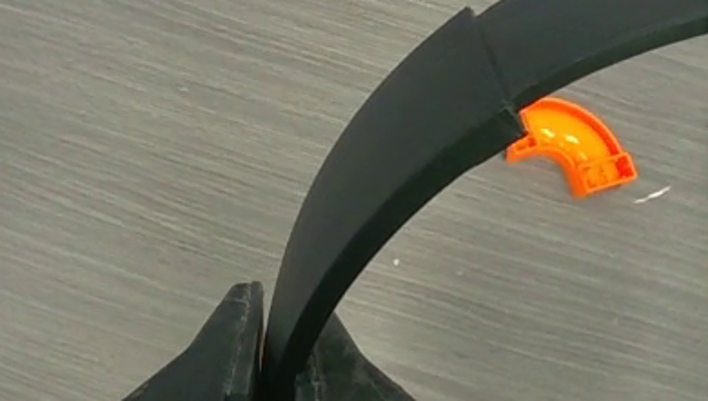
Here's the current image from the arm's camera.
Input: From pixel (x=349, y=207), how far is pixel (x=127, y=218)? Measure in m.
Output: approx. 0.355 metres
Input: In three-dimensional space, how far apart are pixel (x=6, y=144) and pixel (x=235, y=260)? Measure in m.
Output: approx. 0.149 metres
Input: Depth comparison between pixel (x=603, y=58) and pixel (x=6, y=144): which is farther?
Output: pixel (x=6, y=144)
